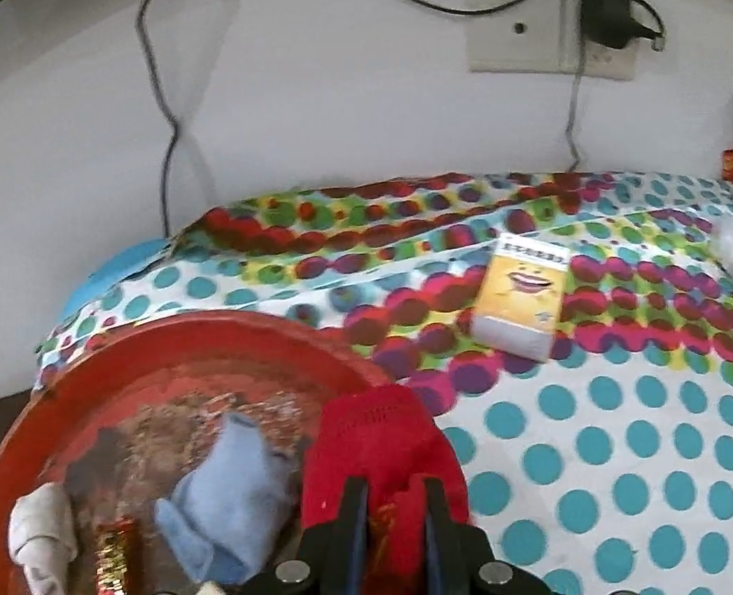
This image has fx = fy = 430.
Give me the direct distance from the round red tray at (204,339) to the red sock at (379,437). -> 7.2 inches
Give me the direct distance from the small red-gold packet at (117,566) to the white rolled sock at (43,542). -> 2.1 inches
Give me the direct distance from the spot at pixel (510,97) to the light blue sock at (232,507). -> 15.0 inches
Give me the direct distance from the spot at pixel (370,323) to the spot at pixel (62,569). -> 10.1 inches
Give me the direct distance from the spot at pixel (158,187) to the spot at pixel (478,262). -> 11.5 inches
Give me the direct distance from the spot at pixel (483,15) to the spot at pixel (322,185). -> 8.4 inches
